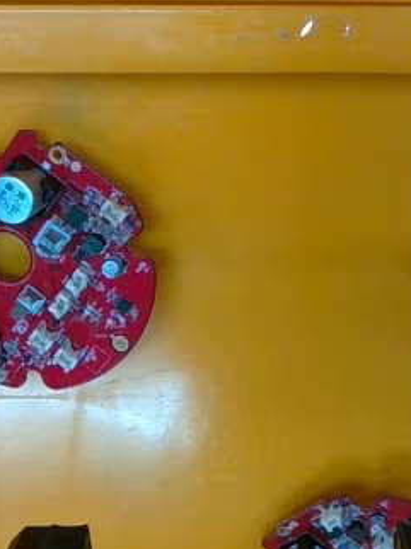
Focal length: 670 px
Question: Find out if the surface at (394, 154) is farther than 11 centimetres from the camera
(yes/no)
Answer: Yes.

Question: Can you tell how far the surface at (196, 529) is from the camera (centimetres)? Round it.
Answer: ~31 centimetres.

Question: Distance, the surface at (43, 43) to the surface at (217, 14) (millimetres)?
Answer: ~40 millimetres.

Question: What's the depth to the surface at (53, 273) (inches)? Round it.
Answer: ~9 inches.

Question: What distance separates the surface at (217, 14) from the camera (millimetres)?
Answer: ~146 millimetres.

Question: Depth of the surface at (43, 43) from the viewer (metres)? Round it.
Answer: ~0.15 metres.

